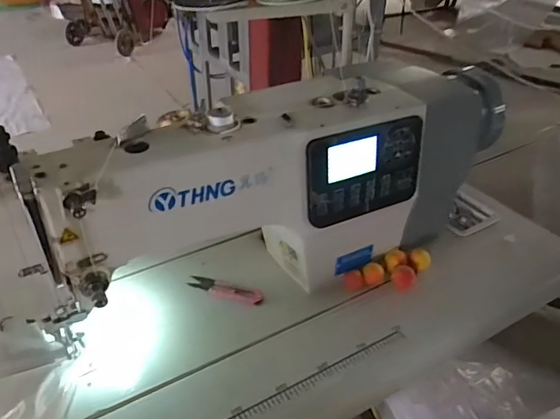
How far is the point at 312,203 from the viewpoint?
51.7cm

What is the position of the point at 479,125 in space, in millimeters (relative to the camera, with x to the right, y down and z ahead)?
(245, -103, 608)

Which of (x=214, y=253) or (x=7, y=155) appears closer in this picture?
(x=7, y=155)

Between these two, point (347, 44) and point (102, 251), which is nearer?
point (102, 251)

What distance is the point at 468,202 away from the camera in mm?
755

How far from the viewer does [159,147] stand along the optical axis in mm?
455

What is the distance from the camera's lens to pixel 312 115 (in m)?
0.51

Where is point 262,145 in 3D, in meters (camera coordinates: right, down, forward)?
(-0.017, -0.062, 0.474)

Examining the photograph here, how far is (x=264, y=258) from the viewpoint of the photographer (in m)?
0.65

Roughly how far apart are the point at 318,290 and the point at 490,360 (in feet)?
2.03

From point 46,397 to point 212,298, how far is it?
211 millimetres

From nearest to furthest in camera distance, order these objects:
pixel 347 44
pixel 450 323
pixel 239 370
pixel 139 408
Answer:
pixel 139 408, pixel 239 370, pixel 347 44, pixel 450 323

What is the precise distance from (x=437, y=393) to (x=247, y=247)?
63.0 centimetres

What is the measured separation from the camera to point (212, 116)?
477 millimetres

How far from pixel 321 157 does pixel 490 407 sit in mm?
698

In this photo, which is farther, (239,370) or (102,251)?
(239,370)

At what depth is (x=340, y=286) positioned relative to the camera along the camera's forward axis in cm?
61.2

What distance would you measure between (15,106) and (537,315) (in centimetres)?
259.0

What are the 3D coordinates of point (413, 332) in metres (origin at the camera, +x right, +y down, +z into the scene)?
(0.291, 0.268, 1.075)

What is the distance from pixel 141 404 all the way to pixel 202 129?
287mm

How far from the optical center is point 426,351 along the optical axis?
1058 mm

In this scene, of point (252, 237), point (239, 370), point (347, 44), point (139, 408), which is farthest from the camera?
point (347, 44)

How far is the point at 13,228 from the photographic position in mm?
392
